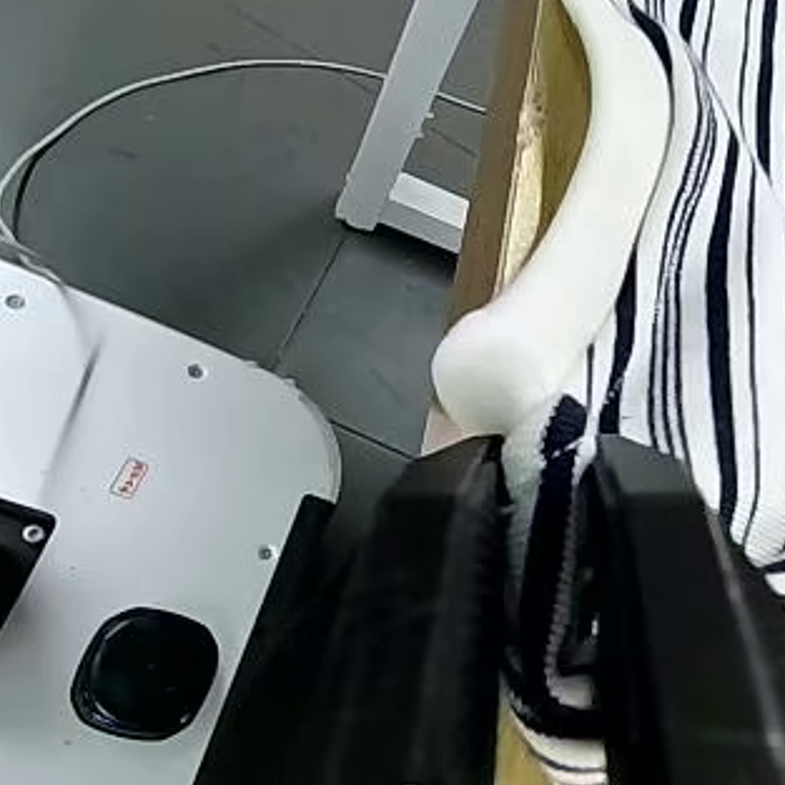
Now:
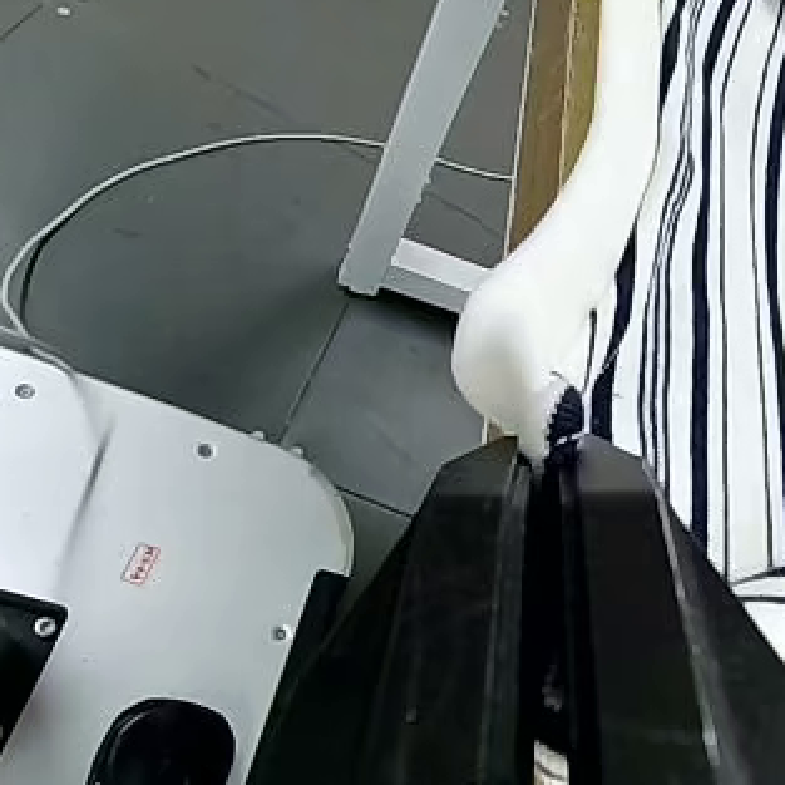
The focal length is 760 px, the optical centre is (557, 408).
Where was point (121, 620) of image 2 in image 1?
[109, 531]
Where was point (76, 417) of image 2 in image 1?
[66, 330]
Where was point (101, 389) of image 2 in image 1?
[92, 305]
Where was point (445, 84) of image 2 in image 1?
[448, 8]
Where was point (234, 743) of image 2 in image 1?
[218, 654]
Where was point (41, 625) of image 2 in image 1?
[29, 532]
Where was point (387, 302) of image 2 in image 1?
[385, 237]
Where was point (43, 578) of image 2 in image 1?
[32, 485]
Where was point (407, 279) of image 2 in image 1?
[405, 215]
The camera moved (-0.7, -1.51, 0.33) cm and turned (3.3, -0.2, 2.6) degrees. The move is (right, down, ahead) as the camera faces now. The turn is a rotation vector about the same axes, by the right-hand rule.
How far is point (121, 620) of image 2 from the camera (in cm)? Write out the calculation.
Same point in image 1: (109, 531)
Lens distortion: small
Without the rotation = (109, 531) rotated by (-3.3, 0.2, -2.6) degrees = (114, 597)
Disparity in y = 597 − 620 = -23 px
Pixels from centre = 597 − 408 = 189 px
Depth = (focal length × move down − pixels from centre × move ahead) ÷ disparity = (760 × (-1.51) − 189 × 0.33) ÷ (-23) = (-1147.6 − 62.37) ÷ (-23) = -1209.97 ÷ (-23) = 52.6 cm
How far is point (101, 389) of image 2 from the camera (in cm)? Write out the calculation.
Same point in image 1: (92, 305)
Lens distortion: small
Without the rotation = (92, 305) rotated by (-3.3, 0.2, -2.6) degrees = (95, 370)
Disparity in y = 370 − 389 = -19 px
Pixels from centre = 370 − 408 = -38 px
Depth = (focal length × move down − pixels from centre × move ahead) ÷ disparity = (760 × (-1.51) − (-38) × 0.33) ÷ (-19) = (-1147.6 − (-12.54)) ÷ (-19) = -1135.06 ÷ (-19) = 59.7 cm
